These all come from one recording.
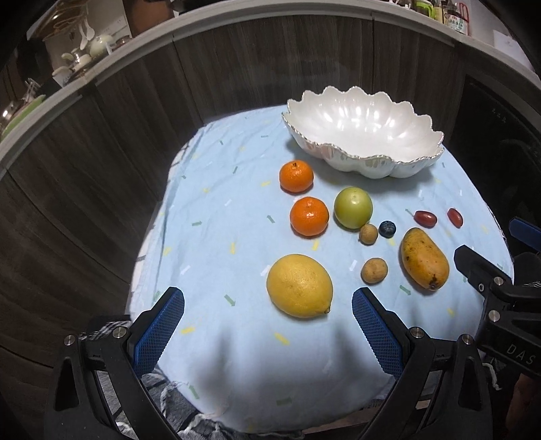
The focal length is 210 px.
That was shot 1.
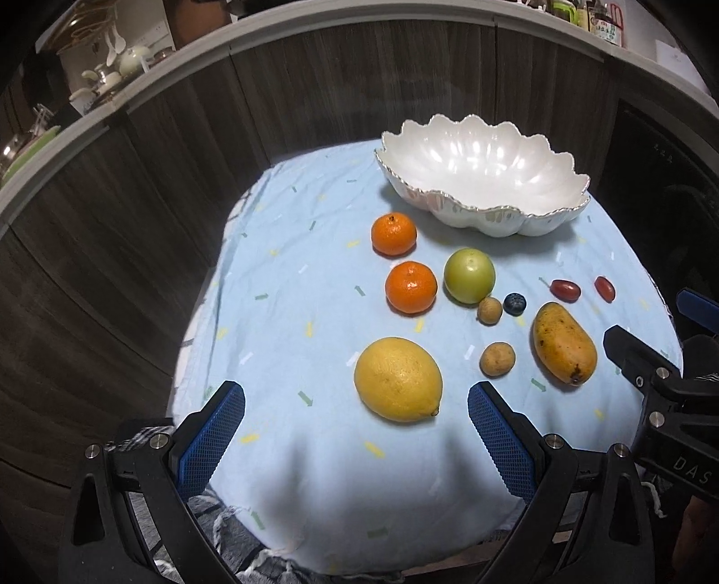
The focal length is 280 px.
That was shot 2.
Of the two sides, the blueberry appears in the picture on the right.
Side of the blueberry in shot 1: right.
